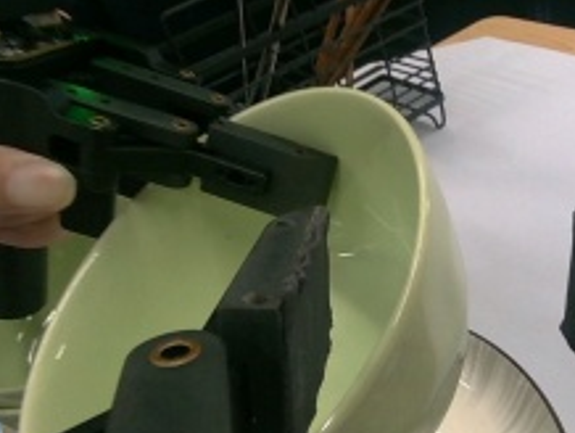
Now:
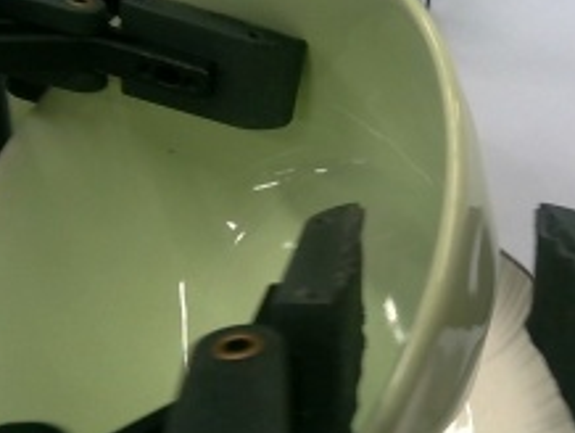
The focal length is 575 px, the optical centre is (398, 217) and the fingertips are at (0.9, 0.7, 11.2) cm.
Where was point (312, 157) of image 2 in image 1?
[338, 243]
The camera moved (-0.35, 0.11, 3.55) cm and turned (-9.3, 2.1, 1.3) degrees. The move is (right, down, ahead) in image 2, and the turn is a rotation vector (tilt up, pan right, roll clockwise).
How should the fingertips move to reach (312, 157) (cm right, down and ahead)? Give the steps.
Same point in image 1: (338, 243)
Lens distortion: small
With the camera's turn undone = (338, 243) rotated by (9.3, -2.1, -1.3) degrees = (316, 151)
Parallax in y = 151 - 157 = -6 px, too small to triangulate
Depth: about 15.2 cm
Right of the camera = (x - centre x) * depth / focal length = (312 - 398) * 15.2 / 575 = -2.3 cm
Down from the camera = (y - centre y) * depth / focal length = (157 - 217) * 15.2 / 575 = -1.6 cm
Offset = (right, down, depth) - fingertips = (-2.3, -1.6, 15.2) - (0.9, 0.7, 11.2) = (-3.2, -2.3, 4.0) cm
Is that point where the fingertips would close? no
